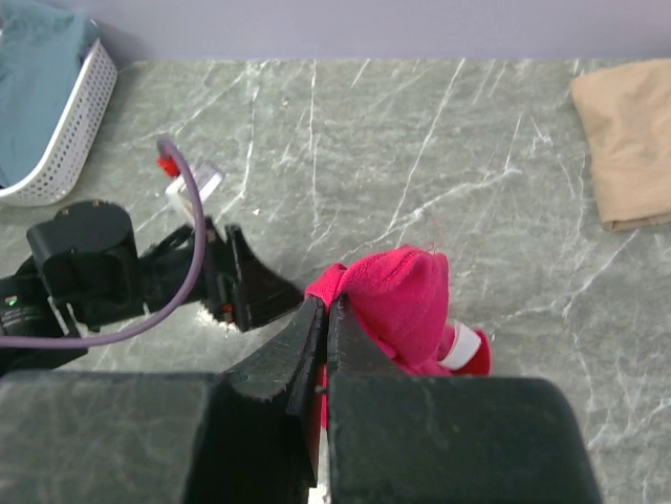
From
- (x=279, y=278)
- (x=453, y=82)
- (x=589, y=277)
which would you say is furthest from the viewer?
(x=453, y=82)

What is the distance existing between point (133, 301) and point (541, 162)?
51.9 cm

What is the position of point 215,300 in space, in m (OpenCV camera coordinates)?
(-0.120, 0.048, 0.387)

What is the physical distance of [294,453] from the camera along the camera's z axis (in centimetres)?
6.1

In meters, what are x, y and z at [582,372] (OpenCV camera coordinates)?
(0.267, 0.137, 0.458)

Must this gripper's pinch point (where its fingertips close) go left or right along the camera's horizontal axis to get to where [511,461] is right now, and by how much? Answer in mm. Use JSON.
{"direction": "right", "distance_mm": 18}

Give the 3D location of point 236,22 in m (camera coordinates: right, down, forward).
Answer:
(-0.172, -0.364, 0.656)

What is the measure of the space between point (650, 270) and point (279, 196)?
486 mm

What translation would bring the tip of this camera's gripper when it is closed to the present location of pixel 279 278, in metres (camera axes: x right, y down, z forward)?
(-0.058, 0.010, 0.260)

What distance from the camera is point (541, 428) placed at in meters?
0.031

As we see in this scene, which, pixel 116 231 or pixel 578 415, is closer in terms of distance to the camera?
pixel 116 231

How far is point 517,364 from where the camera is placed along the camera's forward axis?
47.3 centimetres

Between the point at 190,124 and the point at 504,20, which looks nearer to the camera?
the point at 504,20

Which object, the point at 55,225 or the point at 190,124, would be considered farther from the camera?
the point at 190,124

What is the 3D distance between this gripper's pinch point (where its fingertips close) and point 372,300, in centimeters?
1.7

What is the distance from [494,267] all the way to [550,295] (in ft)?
0.238

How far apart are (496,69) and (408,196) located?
0.248 m

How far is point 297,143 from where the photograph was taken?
63.8cm

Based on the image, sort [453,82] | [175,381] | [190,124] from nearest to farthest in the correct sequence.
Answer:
[175,381] < [453,82] < [190,124]

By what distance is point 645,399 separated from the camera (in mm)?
438

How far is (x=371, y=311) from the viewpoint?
0.518ft

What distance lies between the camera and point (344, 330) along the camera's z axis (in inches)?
4.10

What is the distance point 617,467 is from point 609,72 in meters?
0.481

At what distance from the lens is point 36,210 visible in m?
0.691

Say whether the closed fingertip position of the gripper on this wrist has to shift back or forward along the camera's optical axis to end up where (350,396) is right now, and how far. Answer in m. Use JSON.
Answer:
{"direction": "back", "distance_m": 0.116}

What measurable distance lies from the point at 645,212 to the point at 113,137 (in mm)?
802

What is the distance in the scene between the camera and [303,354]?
0.294 feet
